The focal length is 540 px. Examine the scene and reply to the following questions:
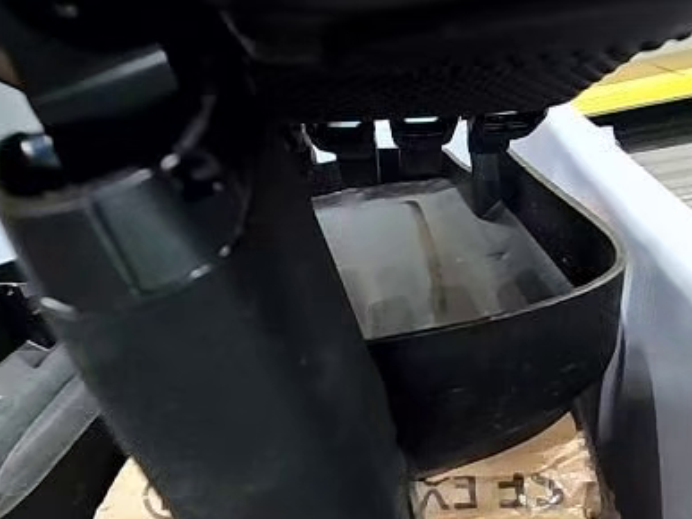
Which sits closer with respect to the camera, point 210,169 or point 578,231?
point 210,169

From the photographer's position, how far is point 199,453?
0.068 m

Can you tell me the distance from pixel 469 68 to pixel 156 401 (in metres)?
0.054

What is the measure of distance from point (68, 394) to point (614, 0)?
25.6 cm

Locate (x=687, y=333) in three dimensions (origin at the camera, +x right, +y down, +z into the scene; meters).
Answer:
(0.075, 0.016, 0.114)

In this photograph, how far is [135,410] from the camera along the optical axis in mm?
65

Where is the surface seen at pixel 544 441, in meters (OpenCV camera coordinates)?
(0.051, 0.047, 0.133)

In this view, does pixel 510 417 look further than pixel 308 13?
Yes

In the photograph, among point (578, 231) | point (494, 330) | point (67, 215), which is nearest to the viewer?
point (67, 215)

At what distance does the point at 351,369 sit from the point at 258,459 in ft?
0.057

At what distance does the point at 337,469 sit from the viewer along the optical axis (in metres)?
0.074

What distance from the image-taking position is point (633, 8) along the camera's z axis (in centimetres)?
5.3

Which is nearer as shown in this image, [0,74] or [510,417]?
[0,74]

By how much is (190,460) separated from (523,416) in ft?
0.276

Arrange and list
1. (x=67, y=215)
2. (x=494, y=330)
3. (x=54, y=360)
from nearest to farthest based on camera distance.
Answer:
1. (x=67, y=215)
2. (x=494, y=330)
3. (x=54, y=360)

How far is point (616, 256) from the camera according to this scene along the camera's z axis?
12.9cm

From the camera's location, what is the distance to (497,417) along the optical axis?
122 millimetres

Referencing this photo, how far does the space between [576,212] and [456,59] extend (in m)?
0.109

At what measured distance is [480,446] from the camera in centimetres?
12.7

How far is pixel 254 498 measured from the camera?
0.234 feet

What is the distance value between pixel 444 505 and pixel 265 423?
0.080 meters

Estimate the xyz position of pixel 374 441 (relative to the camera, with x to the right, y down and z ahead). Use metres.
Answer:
(0.004, 0.027, 0.079)

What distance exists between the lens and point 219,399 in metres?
0.065
